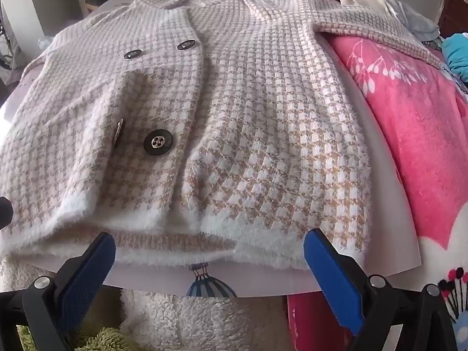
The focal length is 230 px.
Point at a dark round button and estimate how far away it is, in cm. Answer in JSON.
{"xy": [158, 141], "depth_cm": 20.1}
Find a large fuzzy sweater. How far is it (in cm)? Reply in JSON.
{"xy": [266, 160], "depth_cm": 18.8}
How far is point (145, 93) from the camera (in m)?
0.228
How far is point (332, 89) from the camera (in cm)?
22.2
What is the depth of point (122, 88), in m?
0.217
